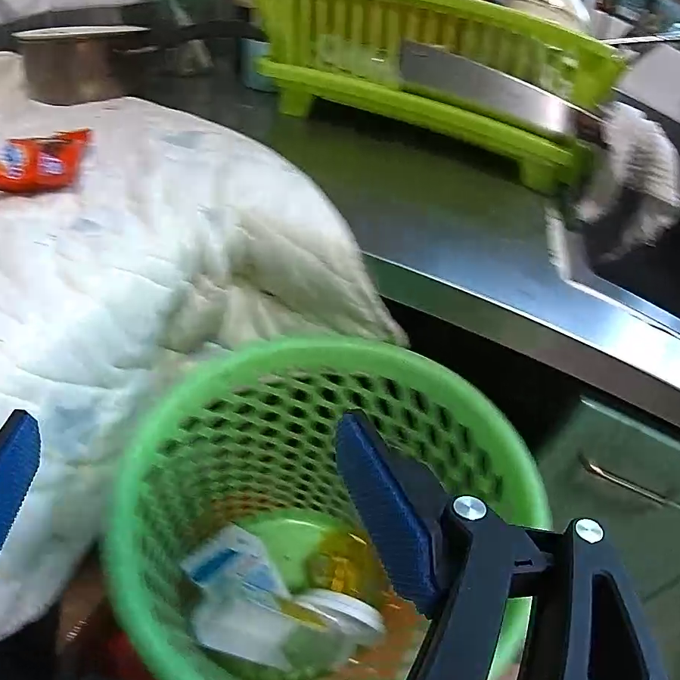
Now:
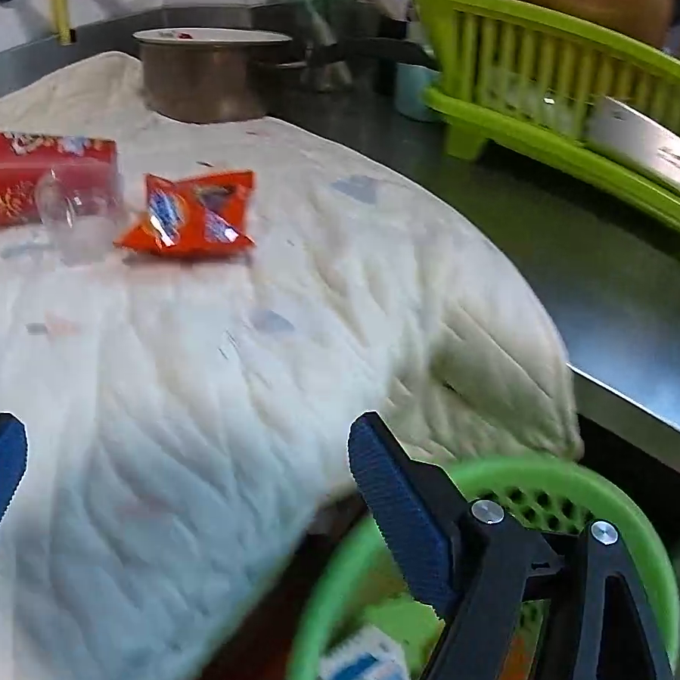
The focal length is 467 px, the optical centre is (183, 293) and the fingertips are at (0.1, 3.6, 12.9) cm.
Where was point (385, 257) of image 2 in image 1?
[183, 178]
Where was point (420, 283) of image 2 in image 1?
[215, 196]
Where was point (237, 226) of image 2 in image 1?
[68, 164]
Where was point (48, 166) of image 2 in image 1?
out of view
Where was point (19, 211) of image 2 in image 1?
out of view
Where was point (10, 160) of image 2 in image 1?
out of view
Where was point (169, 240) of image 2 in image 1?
[14, 176]
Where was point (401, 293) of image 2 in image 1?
[194, 202]
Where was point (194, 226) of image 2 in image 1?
[32, 164]
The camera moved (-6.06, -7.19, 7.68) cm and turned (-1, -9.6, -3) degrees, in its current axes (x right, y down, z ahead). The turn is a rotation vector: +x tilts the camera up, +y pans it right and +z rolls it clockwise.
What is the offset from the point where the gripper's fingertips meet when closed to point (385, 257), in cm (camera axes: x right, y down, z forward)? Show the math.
Same point in image 1: (183, 178)
Lens distortion: too large to triangulate
Depth: about 27.2 cm
Right of the camera: about 12.6 cm
Down from the camera: about -2.3 cm
Offset = (right, down, depth) - fingertips = (12.6, -2.3, 27.2) - (0.1, 3.6, 12.9) = (12.5, -5.9, 14.3) cm
Between the fingers? no
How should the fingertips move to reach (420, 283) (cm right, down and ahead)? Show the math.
Same point in image 1: (215, 196)
Lens distortion: too large to triangulate
Depth: about 25.9 cm
Right of the camera: about 14.5 cm
Down from the camera: about -0.7 cm
Offset = (right, down, depth) - fingertips = (14.5, -0.7, 25.9) - (0.1, 3.6, 12.9) = (14.4, -4.3, 13.0) cm
Between the fingers? no
